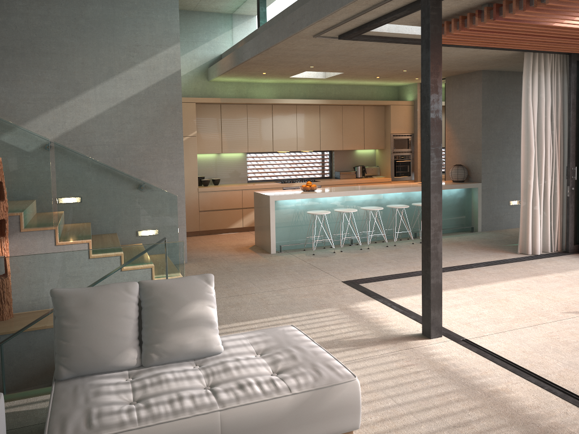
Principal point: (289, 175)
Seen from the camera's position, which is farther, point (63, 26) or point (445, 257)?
point (445, 257)

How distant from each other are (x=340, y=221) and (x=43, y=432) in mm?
5475

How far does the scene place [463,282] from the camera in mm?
6024

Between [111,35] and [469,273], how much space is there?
565 centimetres

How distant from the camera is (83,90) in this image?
659cm

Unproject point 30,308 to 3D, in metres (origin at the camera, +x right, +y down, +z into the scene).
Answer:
(-1.74, 0.90, 3.37)

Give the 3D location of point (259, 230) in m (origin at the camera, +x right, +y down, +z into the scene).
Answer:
(-0.50, 0.91, 8.18)

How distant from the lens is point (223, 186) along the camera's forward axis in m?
9.60

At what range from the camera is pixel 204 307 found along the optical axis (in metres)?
3.09

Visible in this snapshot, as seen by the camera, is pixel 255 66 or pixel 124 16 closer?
pixel 124 16

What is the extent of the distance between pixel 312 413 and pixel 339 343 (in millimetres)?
1609

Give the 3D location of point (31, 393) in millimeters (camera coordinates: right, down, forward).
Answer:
(-1754, 1482, 3395)

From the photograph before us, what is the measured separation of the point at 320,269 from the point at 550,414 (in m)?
3.83

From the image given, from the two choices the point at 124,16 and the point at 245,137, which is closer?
the point at 124,16

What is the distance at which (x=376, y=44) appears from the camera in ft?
21.3

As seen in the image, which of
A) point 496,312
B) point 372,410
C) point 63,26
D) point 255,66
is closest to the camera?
point 372,410

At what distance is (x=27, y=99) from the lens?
635 cm

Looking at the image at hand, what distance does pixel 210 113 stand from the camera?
9.51 meters

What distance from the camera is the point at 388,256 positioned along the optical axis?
7.35 metres

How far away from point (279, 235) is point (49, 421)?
222 inches

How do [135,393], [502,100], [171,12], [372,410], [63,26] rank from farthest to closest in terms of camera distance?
[502,100] > [171,12] > [63,26] > [372,410] > [135,393]

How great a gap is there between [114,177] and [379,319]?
320 cm

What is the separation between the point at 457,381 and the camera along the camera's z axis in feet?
11.5
